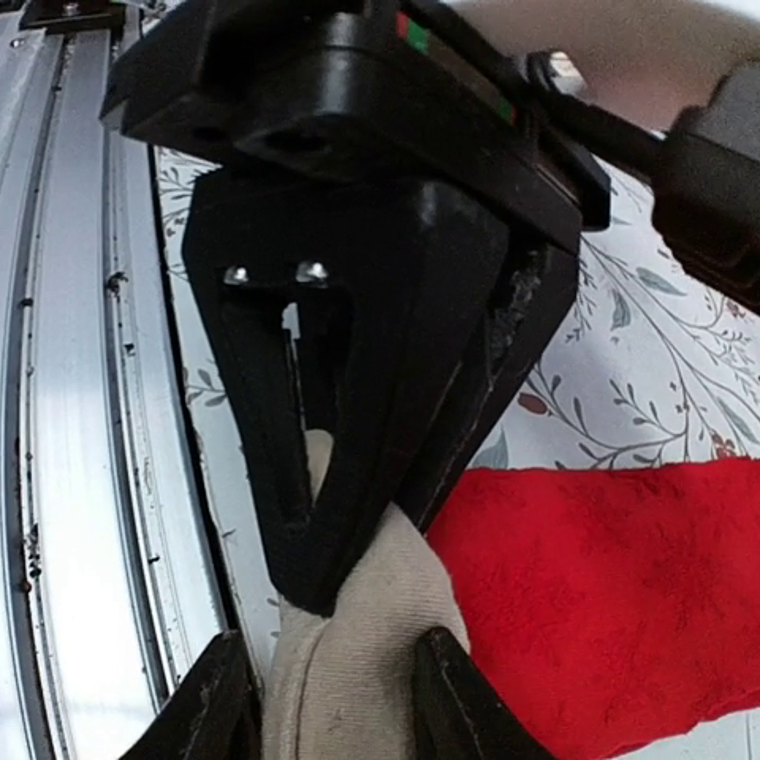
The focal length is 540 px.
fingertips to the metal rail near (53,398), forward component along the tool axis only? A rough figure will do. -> About 2 inches.
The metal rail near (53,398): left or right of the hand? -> Left.
